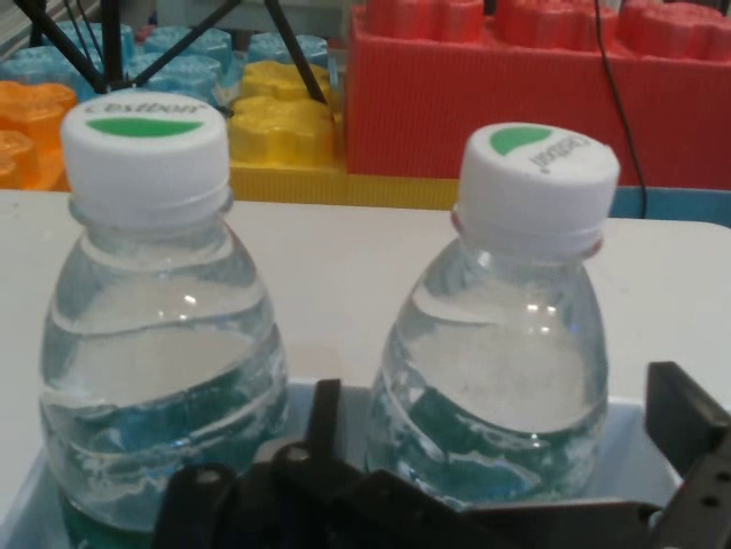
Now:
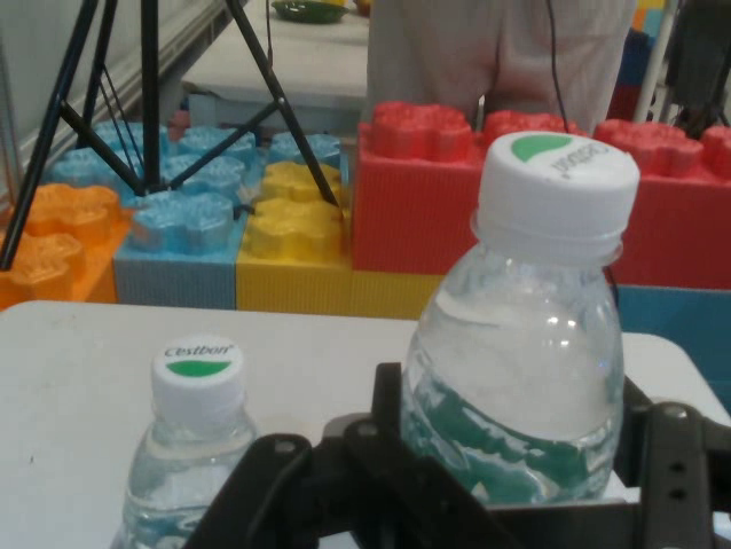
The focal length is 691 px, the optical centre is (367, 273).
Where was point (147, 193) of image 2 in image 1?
[109, 90]
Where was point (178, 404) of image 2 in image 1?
[110, 188]
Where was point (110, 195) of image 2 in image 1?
[66, 92]
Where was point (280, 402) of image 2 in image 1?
[273, 298]
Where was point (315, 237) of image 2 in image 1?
[304, 136]
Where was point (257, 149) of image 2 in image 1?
[234, 52]
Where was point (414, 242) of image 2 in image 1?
[417, 140]
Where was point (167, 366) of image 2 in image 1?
[90, 126]
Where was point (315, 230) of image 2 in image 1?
[304, 129]
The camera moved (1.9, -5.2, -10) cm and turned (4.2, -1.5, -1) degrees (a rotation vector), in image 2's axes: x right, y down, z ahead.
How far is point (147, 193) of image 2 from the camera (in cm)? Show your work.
Same point in image 1: (109, 90)
Lens distortion: small
With the camera's turn undone = (109, 90) rotated by (-4.2, 1.5, 1) degrees = (136, 141)
Parallax in y = 141 − 193 = -52 px
Pixels from centre = 141 − 273 = -132 px
Depth = (focal length × move down − pixels from centre × move ahead) ÷ parallax = (691 × (-5.2) − (-132) × (-10)) ÷ (-52) = (-3593.2 − 1320) ÷ (-52) = -4913.2 ÷ (-52) = 94.5 cm
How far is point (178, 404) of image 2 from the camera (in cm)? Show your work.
Same point in image 1: (110, 188)
Lens distortion: small
With the camera's turn undone = (110, 188) rotated by (-4.2, 1.5, 1) degrees = (133, 235)
Parallax in y = 235 − 404 = -169 px
Pixels from centre = 235 − 273 = -38 px
Depth = (focal length × move down − pixels from centre × move ahead) ÷ parallax = (691 × (-5.2) − (-38) × (-10)) ÷ (-169) = (-3593.2 − 380) ÷ (-169) = -3973.2 ÷ (-169) = 23.5 cm
